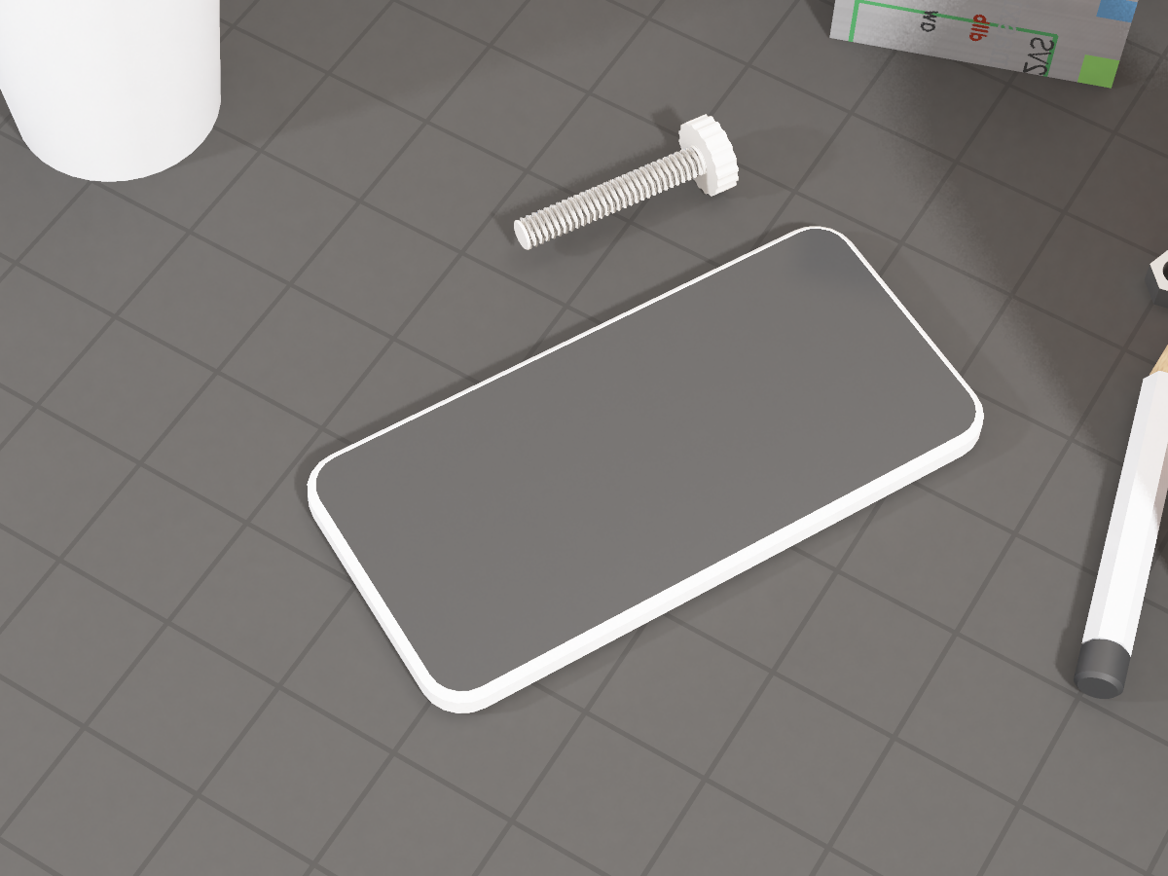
measured distance the phone near x=638, y=465 to the bolt near x=692, y=162 (mm)	86
the phone near x=638, y=465 depth from viewpoint (mm)	550
depth reading for the bolt near x=692, y=162 (mm)	591
range to the spot at pixel x=634, y=587 (mm)	533
the spot at pixel x=1039, y=192 depth value (mm)	604
the spot at pixel x=70, y=406 depth value (mm)	565
depth at the spot at pixel x=1007, y=745 (mm)	523
